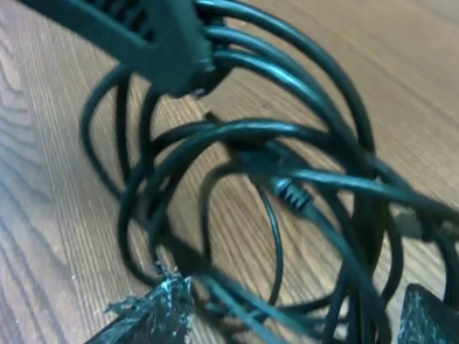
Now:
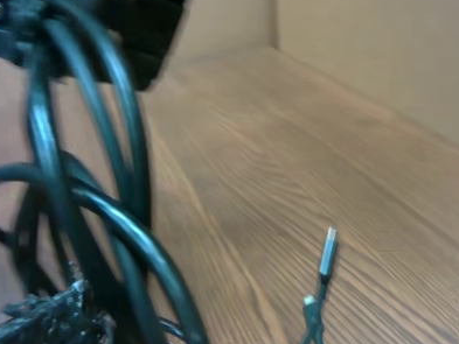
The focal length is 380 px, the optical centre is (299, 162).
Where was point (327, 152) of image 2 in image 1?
[318, 26]
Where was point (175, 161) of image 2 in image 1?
hidden
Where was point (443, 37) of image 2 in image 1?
out of view
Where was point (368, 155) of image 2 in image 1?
[362, 31]
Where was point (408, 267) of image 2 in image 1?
[401, 142]
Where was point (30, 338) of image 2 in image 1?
on the gripper
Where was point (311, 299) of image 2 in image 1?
hidden
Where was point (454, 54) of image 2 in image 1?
out of view
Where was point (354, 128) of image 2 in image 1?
[348, 3]
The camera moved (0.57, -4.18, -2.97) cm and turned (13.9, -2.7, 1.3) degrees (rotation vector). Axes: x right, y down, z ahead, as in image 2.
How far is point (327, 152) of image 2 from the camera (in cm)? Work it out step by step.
Same point in image 1: (318, 26)
Lens distortion: small
Without the rotation = (318, 26) rotated by (-13.9, 2.7, -1.3) degrees = (333, 123)
Shift in y = 123 − 152 = -29 px
Pixels from centre = 123 − 162 = -39 px
Depth = (focal length × move down − pixels from centre × move ahead) / shift = (380 × (-4.18) − (-39) × (-2.97)) / (-29) = (-1588.4 − 115.83) / (-29) = -1704.23 / (-29) = 58.8 cm
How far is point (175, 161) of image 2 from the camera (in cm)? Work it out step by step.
Same point in image 1: hidden, so can't triangulate
Depth by eye ≈ 58.2 cm
